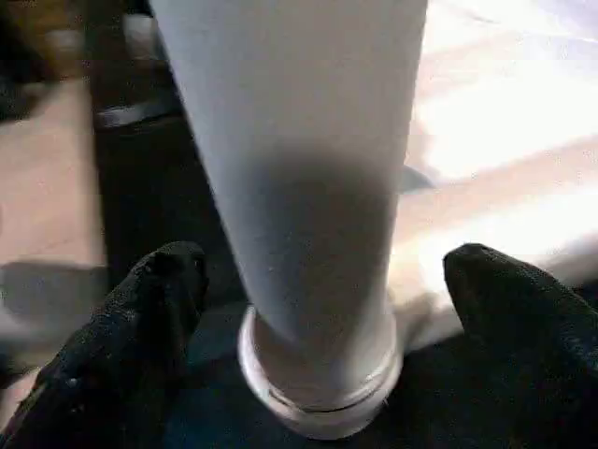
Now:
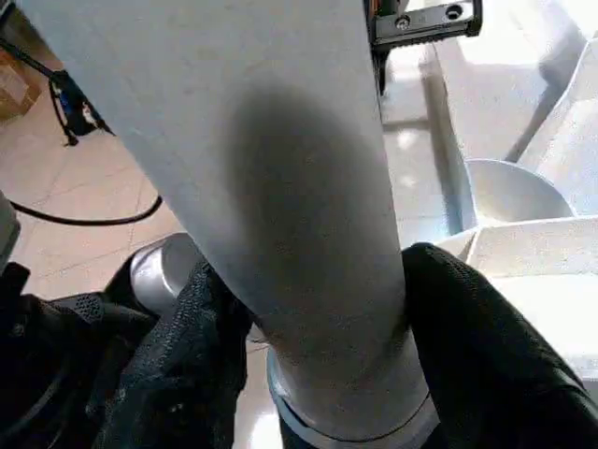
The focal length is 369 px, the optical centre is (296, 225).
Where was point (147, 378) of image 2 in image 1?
on the gripper
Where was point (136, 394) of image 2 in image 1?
on the gripper
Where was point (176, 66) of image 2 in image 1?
out of view
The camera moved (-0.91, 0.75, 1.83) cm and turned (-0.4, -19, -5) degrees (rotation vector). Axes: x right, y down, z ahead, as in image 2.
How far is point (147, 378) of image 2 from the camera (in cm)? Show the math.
Match in image 1: it moves with the camera, so can't triangulate
Estimated depth ≈ 6.3 cm
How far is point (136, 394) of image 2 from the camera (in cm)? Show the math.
Match in image 1: it moves with the camera, so can't triangulate
Estimated depth ≈ 6.2 cm
